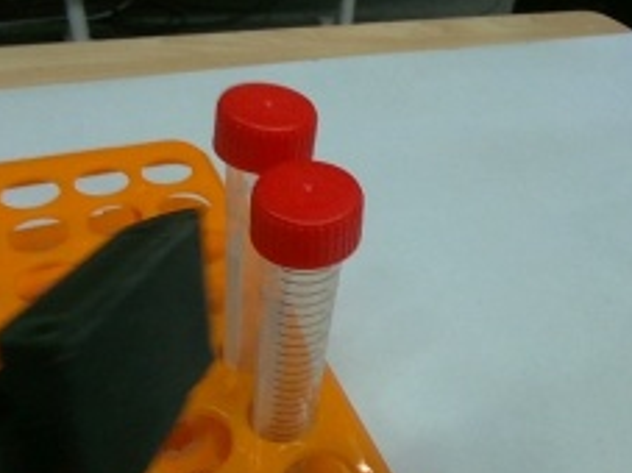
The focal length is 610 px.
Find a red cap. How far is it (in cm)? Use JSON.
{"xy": [265, 115], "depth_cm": 12.2}
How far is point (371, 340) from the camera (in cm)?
24.1
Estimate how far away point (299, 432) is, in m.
0.151
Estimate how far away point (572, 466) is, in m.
0.212
